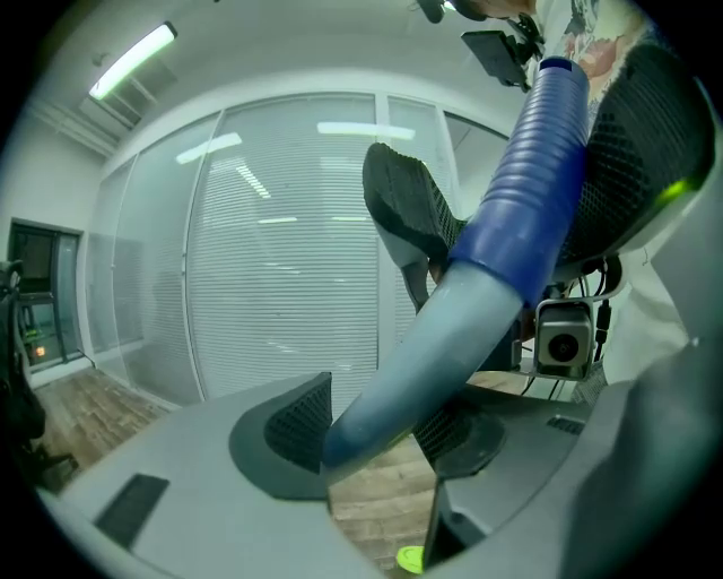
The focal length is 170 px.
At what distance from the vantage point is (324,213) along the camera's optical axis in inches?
35.20

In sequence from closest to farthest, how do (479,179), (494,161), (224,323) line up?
(224,323) → (494,161) → (479,179)

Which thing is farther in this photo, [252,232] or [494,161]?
[494,161]

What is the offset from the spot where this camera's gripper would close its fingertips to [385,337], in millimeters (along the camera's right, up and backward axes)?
(102, -229, -840)

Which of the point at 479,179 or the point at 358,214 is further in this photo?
the point at 479,179

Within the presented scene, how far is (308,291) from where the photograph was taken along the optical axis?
899 millimetres

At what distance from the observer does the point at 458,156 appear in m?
2.666

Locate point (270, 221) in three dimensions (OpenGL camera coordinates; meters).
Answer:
(-0.548, 0.385, -0.860)

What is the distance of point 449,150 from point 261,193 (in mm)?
1299

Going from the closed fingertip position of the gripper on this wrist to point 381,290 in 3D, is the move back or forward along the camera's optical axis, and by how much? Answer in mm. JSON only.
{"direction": "forward", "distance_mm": 828}

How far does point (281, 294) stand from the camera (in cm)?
88.2

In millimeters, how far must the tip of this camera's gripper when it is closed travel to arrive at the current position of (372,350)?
892

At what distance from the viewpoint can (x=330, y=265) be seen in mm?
908

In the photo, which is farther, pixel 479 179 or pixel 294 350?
pixel 479 179

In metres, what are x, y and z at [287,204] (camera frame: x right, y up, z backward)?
(-0.454, 0.485, -0.868)

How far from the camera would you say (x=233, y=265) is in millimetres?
841

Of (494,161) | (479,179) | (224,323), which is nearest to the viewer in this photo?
(224,323)

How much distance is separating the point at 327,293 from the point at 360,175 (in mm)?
723

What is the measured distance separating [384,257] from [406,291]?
228 millimetres

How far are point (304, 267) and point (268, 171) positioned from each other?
0.667 metres

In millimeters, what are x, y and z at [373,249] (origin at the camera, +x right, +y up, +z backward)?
(38, 218, -931)

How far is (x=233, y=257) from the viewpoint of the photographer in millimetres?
839

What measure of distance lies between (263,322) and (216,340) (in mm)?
382

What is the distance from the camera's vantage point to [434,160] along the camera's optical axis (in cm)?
95.8

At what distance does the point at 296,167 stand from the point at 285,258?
0.566 m

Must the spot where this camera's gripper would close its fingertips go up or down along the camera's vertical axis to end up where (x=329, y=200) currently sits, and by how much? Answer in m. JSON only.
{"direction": "up", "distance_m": 0.554}

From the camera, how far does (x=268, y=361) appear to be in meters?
0.882
